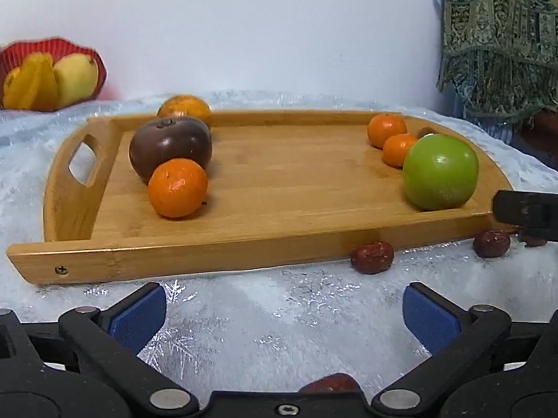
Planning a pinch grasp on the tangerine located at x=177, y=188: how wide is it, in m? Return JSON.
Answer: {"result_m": 0.040}
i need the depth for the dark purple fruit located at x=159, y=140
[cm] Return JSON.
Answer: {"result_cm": 28.1}
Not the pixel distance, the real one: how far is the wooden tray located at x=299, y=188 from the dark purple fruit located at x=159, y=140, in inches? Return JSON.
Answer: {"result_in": 4.6}
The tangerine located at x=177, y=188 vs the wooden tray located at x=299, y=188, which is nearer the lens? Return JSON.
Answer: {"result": "tangerine"}
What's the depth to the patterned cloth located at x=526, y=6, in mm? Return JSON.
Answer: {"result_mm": 722}
